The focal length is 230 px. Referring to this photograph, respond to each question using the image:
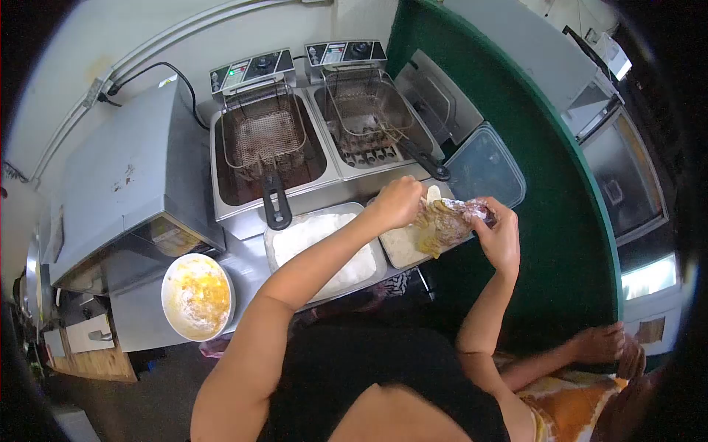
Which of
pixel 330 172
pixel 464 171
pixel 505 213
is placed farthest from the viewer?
pixel 464 171

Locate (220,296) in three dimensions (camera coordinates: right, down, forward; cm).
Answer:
(-30.8, 16.9, 47.3)

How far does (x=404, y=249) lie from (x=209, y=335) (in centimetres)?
52.5

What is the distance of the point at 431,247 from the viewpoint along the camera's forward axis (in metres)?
0.475

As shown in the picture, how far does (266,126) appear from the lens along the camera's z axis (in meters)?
0.535

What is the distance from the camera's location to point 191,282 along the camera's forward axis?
46.5 centimetres

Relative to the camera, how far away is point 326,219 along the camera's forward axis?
55.6 centimetres

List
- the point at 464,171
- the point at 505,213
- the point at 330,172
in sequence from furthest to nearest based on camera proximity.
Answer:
the point at 464,171
the point at 330,172
the point at 505,213

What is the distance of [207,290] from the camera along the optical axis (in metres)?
0.472

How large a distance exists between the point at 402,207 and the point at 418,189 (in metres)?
0.045

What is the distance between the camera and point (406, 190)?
32.2 cm

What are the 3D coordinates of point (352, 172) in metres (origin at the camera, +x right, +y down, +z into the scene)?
(0.011, -0.112, 0.458)

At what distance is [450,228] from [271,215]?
311mm

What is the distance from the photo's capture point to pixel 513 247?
0.257 m

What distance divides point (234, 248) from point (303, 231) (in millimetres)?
186

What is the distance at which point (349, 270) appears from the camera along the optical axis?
530mm

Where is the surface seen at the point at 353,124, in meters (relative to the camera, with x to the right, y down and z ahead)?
(0.019, -0.306, 0.624)

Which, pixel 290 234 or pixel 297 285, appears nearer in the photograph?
pixel 297 285

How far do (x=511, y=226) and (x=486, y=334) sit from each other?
0.188 metres

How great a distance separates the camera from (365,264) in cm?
54.7

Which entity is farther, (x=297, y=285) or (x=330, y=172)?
(x=330, y=172)

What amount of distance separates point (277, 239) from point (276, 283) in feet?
0.848

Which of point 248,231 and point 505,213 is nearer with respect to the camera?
point 505,213
